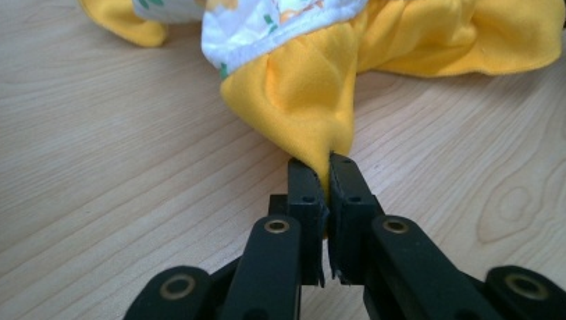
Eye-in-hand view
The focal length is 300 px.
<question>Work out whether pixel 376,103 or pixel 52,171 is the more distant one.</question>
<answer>pixel 376,103</answer>
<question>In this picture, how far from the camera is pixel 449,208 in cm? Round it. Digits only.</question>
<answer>15</answer>
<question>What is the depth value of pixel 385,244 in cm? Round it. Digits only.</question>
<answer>7</answer>
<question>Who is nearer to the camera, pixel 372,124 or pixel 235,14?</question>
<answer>pixel 235,14</answer>
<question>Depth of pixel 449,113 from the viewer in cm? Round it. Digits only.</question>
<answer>18</answer>
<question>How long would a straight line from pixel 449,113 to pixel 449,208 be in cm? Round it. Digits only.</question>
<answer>6</answer>
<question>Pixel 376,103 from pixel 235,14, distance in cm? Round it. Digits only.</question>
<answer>10</answer>
